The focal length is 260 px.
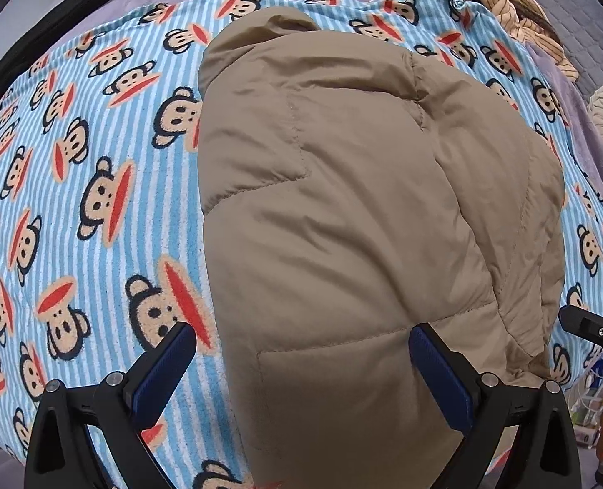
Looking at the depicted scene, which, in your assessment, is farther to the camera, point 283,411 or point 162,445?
point 162,445

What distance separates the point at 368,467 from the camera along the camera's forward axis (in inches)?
3.74

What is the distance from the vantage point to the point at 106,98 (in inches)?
8.17

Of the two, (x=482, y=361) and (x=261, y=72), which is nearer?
(x=482, y=361)

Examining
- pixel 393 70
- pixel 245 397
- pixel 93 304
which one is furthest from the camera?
pixel 93 304

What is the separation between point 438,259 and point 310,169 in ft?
0.229

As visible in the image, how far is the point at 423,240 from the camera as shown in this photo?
105 mm

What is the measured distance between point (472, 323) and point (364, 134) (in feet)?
0.354

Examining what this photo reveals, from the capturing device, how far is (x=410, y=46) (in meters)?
0.267

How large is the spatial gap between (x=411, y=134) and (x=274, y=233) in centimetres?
8.6

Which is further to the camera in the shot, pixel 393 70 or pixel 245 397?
pixel 393 70

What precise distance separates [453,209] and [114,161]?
0.277m

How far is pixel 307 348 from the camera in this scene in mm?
94

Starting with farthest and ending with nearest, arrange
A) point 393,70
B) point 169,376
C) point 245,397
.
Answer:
point 393,70, point 245,397, point 169,376

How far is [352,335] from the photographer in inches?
3.78

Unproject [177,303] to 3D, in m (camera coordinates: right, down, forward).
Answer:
(-0.095, 0.044, 0.178)

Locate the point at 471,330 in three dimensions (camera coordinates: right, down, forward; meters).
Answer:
(0.087, 0.043, 0.105)

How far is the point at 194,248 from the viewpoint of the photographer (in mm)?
190

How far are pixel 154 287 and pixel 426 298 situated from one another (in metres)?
0.187

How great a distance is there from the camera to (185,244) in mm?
189

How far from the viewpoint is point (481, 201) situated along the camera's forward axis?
11.0cm

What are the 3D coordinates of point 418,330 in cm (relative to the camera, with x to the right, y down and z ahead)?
(4.9, 3.6, 9.6)

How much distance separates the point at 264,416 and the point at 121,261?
0.563 feet
